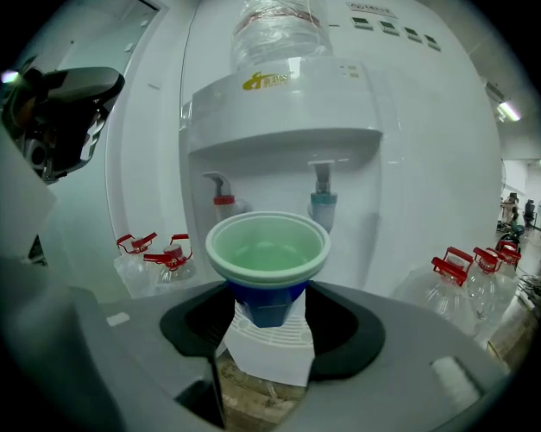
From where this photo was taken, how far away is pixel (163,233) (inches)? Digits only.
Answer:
26.0
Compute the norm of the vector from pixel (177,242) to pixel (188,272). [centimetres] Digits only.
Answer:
16.6
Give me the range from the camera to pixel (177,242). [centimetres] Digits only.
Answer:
46.4
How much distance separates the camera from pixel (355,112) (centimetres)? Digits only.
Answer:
9.9
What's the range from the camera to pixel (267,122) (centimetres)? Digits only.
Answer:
12.6
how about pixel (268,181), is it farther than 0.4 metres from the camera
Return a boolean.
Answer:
False
